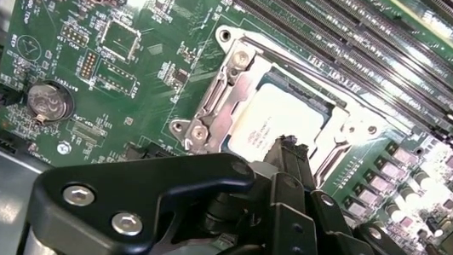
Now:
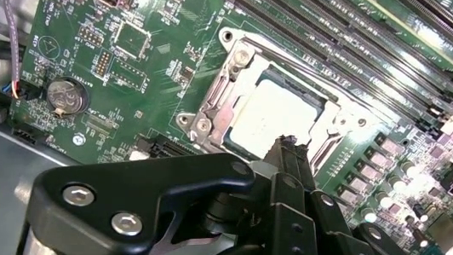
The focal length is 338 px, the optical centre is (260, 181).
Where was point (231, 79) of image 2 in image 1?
[229, 83]
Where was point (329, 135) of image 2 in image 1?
[336, 143]
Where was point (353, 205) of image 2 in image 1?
[362, 218]
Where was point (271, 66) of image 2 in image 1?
[273, 68]
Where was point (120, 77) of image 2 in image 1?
[108, 80]
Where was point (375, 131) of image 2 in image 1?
[386, 140]
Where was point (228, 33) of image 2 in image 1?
[226, 32]
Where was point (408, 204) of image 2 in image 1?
[420, 217]
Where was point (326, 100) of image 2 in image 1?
[334, 105]
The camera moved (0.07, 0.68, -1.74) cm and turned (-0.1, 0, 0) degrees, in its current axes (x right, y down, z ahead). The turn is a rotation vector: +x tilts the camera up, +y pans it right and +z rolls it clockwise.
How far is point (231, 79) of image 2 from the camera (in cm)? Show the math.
Same point in image 1: (229, 83)
Lens distortion: small
Corrected for the turn = (229, 83) rotated by (0.1, 0, 0) degrees = (229, 82)
Shift in y = 82 - 79 = 3 px, too small to triangulate
Estimated depth: about 19.3 cm
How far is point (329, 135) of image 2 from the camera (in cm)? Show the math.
Same point in image 1: (336, 143)
Lens distortion: small
Corrected for the turn = (336, 143) rotated by (0.1, 0, 0) degrees = (336, 142)
Shift in x = 336 - 329 = 7 px, too small to triangulate
Estimated depth: about 20.5 cm
